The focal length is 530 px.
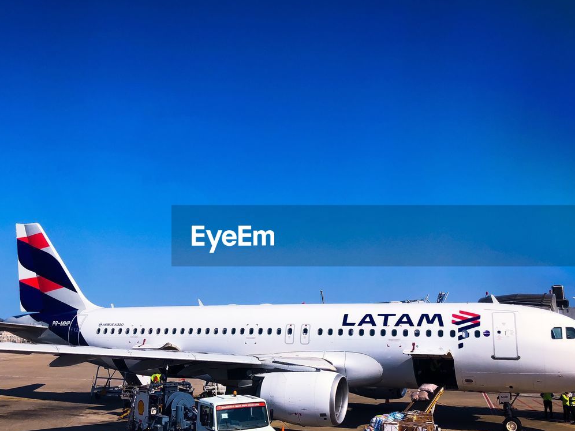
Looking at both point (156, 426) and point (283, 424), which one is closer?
point (156, 426)

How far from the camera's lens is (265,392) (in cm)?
1794

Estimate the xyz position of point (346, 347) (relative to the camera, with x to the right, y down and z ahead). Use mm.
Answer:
(2459, 5554, 21967)

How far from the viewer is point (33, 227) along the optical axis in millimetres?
30738

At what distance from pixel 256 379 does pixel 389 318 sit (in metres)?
6.17

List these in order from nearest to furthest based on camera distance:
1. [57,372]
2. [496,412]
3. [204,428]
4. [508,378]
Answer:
[204,428]
[508,378]
[496,412]
[57,372]

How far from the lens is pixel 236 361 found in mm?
19764

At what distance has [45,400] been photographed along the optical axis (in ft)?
93.5

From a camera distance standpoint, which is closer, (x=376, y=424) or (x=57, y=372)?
(x=376, y=424)

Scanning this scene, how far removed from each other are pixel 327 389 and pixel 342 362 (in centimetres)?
402

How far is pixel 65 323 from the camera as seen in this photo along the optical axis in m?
29.6

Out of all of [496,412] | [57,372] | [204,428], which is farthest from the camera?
[57,372]

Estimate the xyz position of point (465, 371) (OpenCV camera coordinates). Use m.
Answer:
(6.87, 6.06, 20.26)

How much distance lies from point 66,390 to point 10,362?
32458 millimetres

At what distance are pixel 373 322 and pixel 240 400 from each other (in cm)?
913

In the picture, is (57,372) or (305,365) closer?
(305,365)

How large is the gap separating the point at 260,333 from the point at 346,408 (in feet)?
23.5

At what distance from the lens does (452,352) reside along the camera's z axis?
20.4 metres

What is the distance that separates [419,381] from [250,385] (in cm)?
696

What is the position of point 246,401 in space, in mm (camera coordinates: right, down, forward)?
(-1110, 5090, 14146)

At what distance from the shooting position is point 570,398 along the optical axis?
893 inches

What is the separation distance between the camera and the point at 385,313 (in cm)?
2224

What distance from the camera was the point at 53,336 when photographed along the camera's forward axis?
2960cm
